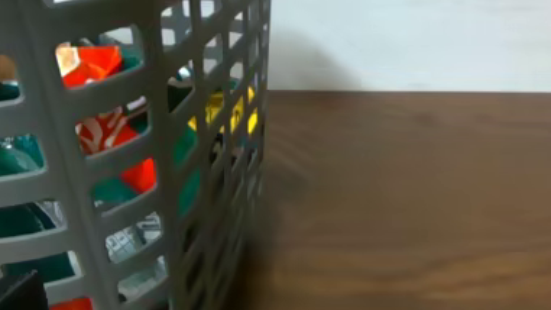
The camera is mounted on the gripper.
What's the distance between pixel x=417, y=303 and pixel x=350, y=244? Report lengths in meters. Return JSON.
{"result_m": 0.074}
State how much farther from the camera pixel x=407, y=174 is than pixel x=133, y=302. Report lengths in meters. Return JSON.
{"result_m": 0.267}
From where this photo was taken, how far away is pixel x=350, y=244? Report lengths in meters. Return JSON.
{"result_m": 0.375}
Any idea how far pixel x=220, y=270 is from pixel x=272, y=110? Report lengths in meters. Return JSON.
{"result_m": 0.337}
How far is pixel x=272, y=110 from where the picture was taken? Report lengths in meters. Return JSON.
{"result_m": 0.594}
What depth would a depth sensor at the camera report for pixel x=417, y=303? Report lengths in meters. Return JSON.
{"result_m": 0.318}
